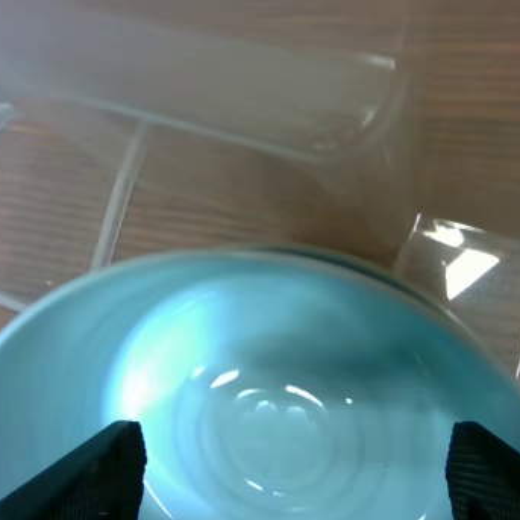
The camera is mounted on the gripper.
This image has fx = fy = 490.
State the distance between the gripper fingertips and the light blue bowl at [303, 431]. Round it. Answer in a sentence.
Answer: Right now, the light blue bowl at [303, 431] is 0.04 m from the gripper tips.
